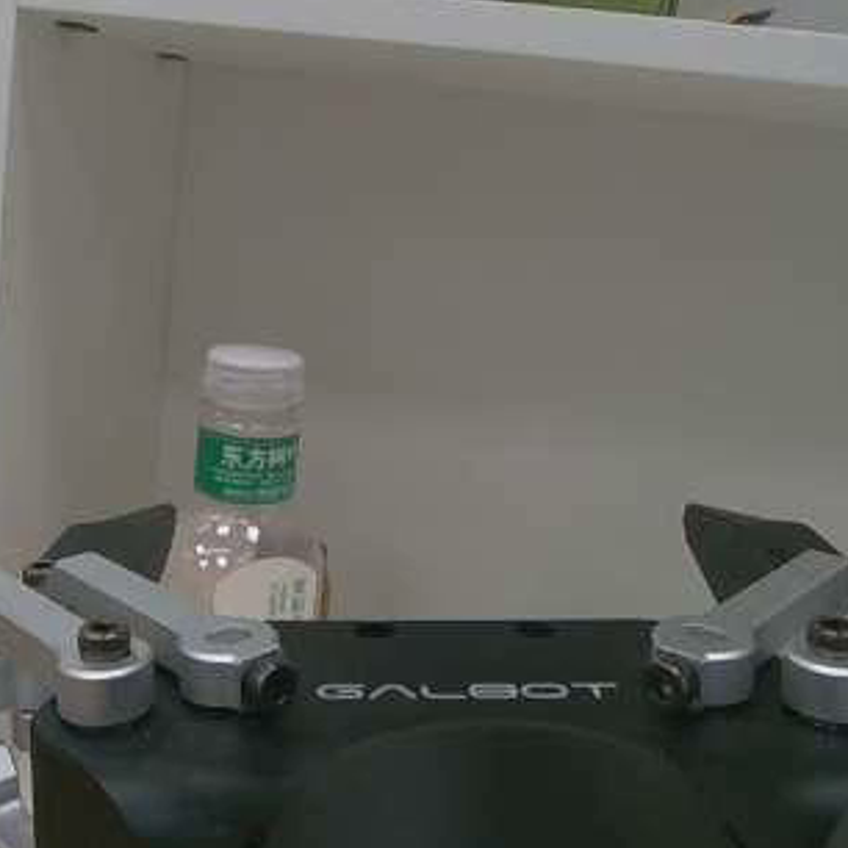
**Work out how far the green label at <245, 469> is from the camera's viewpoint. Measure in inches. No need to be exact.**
Depth: 17 inches.

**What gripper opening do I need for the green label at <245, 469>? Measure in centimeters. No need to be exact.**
Around 3 centimeters, I'd say.

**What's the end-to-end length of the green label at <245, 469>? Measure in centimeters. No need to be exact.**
Maybe 4 centimeters.

